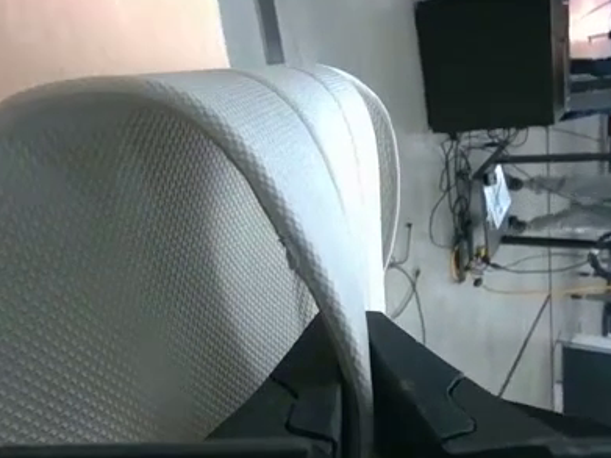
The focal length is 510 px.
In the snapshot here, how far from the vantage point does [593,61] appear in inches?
96.42

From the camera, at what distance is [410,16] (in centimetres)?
241.7

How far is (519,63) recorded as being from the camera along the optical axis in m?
2.215

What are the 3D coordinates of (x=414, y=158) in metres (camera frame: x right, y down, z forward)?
(0.542, -0.346, 2.517)

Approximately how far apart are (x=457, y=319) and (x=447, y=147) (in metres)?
1.037

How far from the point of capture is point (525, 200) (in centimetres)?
362.4

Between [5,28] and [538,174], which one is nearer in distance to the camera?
[5,28]

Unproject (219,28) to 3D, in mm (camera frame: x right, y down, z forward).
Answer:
(-30, -70, 180)

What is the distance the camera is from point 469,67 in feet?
7.767

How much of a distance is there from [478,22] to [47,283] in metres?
2.483

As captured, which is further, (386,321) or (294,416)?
(386,321)

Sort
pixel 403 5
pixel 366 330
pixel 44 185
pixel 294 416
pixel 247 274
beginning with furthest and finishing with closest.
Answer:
pixel 403 5
pixel 247 274
pixel 44 185
pixel 366 330
pixel 294 416

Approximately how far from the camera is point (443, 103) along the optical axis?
2532mm

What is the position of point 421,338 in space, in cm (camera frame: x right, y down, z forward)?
(61.4, 58.0, 267.0)

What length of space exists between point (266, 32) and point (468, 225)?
1870 mm

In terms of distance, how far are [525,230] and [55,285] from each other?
142.33 inches

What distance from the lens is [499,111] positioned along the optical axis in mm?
2362

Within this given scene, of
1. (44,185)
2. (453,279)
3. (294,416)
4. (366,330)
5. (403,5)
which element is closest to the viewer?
(294,416)

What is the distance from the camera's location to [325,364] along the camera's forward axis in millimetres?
78

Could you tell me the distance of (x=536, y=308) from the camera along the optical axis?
4566 millimetres

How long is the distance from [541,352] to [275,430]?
5414 mm

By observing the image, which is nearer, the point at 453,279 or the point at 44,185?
the point at 44,185

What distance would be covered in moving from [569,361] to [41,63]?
5801 mm
